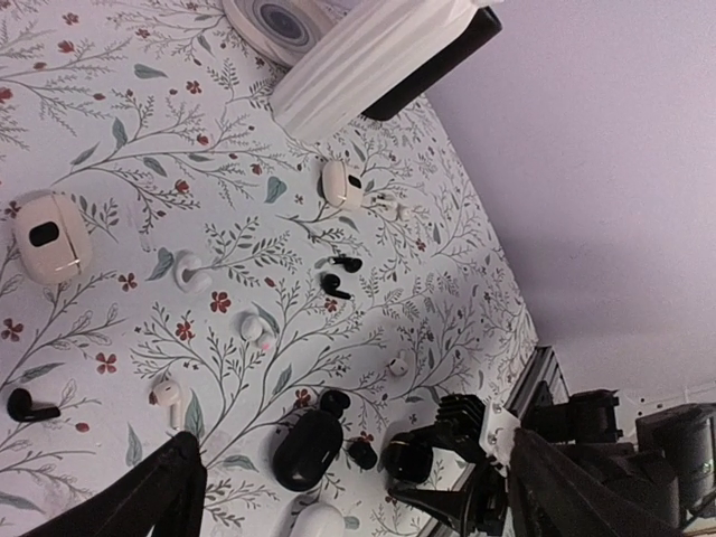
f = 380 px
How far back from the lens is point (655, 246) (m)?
0.524 metres.
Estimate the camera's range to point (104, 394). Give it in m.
0.182 metres.
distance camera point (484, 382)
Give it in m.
0.470 metres.
